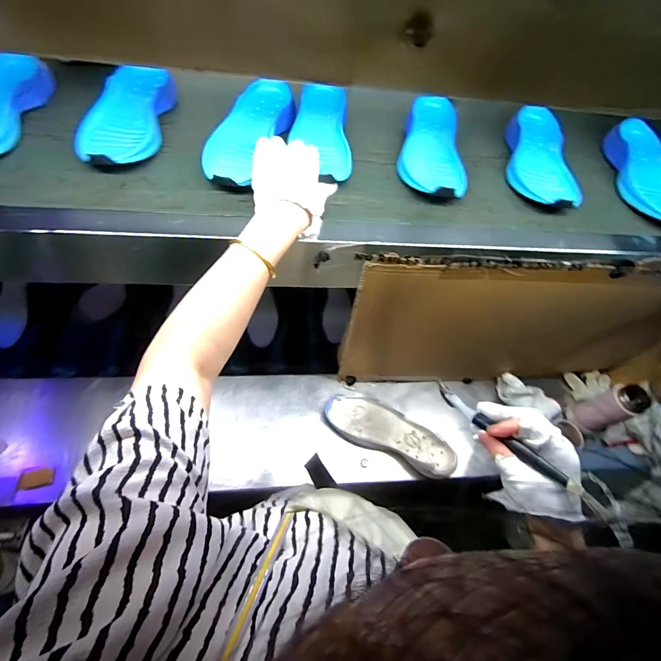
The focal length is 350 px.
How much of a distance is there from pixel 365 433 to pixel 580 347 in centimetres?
65.5

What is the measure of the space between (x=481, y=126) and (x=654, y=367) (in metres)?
0.70

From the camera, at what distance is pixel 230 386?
717mm

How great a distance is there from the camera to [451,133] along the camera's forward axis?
0.57m

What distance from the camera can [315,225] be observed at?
0.45 metres

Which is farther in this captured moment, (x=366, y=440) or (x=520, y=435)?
(x=366, y=440)

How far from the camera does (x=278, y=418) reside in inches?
29.24

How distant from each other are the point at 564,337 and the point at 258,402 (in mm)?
854

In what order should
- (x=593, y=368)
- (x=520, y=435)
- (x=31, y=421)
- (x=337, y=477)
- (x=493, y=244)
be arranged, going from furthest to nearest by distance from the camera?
(x=593, y=368)
(x=31, y=421)
(x=337, y=477)
(x=493, y=244)
(x=520, y=435)

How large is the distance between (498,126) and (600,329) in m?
0.59

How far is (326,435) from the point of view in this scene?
0.75m

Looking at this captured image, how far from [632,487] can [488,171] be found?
0.84 meters

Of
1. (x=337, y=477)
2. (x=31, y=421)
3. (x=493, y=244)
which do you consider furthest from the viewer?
(x=31, y=421)

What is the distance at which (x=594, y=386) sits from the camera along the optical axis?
35.14 inches

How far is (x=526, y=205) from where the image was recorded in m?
0.56

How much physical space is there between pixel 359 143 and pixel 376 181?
0.09m

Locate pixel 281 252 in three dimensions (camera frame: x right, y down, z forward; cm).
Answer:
(-5.7, -9.2, 41.3)

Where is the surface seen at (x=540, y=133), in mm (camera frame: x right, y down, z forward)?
(365, -344, 614)

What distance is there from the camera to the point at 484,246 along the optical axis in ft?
1.60

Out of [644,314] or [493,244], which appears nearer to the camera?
[493,244]

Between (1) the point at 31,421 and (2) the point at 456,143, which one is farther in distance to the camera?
(1) the point at 31,421

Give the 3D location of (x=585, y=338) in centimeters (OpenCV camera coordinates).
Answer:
(68.3, 2.1, 94.2)

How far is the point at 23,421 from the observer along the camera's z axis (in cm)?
79.2
